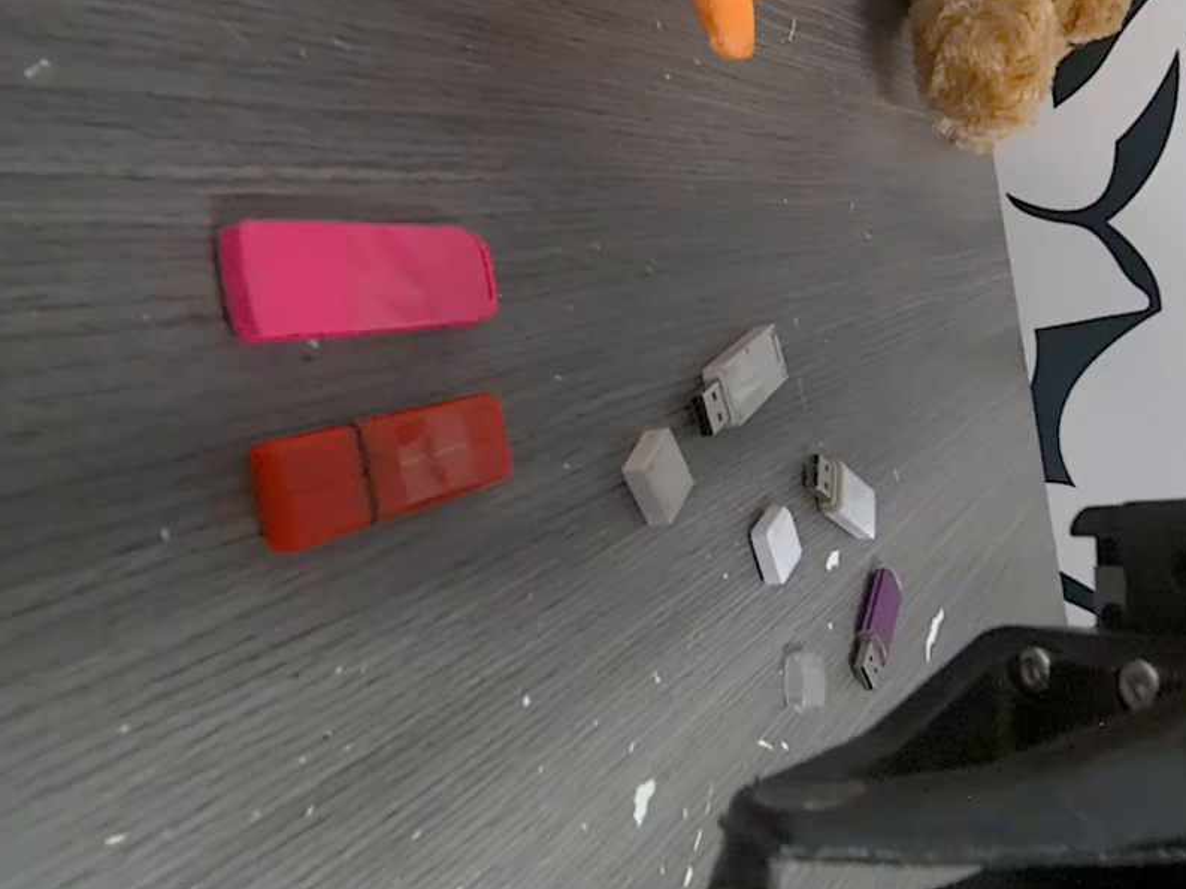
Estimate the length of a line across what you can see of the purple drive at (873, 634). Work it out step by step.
Real size ~ 4.8 cm
Edge pixels: (862, 687), (888, 569)
Apparent size = sqrt((888 - 862)**2 + (687 - 569)**2) = 121 px
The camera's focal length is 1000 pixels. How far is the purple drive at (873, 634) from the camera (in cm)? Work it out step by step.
Distance from the camera = focal length * real size / apparent size = 1000 * 4.8 / 121 = 39.7 cm
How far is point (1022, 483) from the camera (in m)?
0.648
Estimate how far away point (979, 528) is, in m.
0.544
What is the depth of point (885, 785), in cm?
12.0
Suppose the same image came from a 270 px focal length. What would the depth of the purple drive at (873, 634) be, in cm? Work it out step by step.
Distance from the camera = focal length * real size / apparent size = 270 * 4.8 / 121 = 10.7 cm
